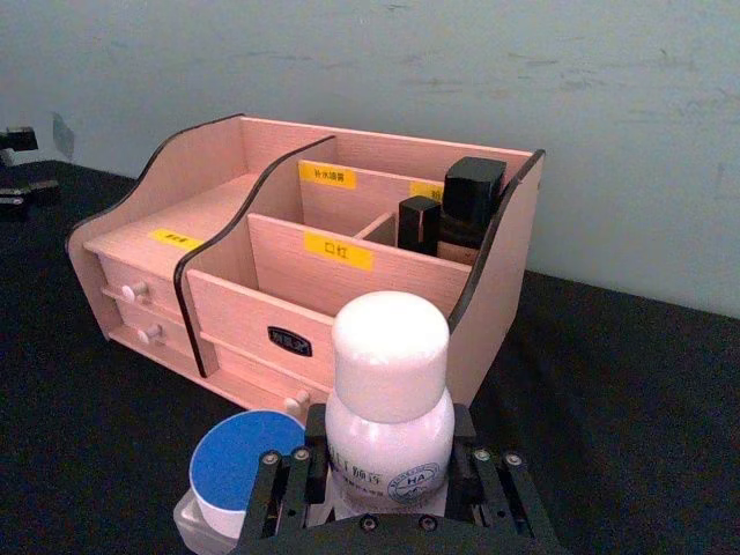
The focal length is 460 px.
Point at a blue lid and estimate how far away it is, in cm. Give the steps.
Location: (224, 463)
Endpoints: (202, 498), (278, 412)
Apparent size = √((278 - 202)² + (498 - 412)²) = 115 px
True size ≈ 5.0 cm
Distance = focal length · true size / apparent size = 460 · 5.0 / 115 = 20.0 cm
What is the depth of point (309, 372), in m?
0.255
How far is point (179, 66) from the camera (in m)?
0.550
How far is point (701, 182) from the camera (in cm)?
34.6
